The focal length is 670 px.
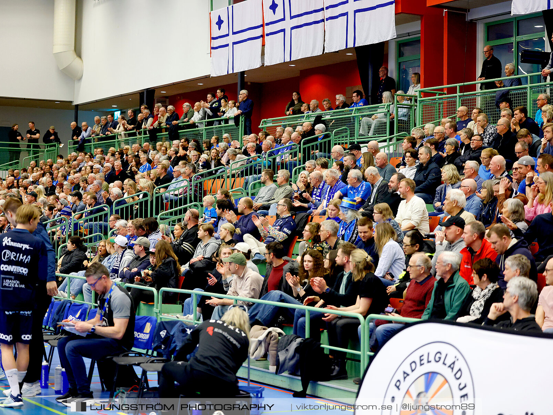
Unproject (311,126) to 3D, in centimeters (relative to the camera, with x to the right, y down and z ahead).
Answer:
(77, -179, 1482)

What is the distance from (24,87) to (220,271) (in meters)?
22.2

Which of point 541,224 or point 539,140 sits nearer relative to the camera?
point 541,224

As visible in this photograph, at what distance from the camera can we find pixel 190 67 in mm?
21585

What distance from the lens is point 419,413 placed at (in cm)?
236

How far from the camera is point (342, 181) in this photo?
38.1 feet

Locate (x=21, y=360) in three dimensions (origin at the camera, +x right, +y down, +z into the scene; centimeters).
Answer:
(-254, 152, 670)

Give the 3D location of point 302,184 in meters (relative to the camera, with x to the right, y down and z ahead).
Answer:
(0.45, -0.41, 11.97)

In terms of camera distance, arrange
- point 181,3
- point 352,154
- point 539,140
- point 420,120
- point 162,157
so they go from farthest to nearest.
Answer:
point 181,3 → point 162,157 → point 420,120 → point 352,154 → point 539,140

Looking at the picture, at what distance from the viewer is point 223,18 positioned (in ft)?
60.1

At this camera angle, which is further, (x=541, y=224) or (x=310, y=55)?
(x=310, y=55)

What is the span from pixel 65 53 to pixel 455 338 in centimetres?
2745

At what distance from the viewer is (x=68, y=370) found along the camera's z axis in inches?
263

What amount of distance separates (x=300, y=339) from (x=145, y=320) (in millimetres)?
1797

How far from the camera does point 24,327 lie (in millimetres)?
6640

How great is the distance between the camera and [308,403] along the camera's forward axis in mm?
6560

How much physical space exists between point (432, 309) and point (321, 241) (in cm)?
300

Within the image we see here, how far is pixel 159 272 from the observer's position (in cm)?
944

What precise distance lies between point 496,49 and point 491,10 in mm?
923

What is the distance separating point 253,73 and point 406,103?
8.62m

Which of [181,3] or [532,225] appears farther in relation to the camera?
[181,3]

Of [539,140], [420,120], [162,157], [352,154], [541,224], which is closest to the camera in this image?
[541,224]

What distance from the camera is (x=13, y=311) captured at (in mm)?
6632
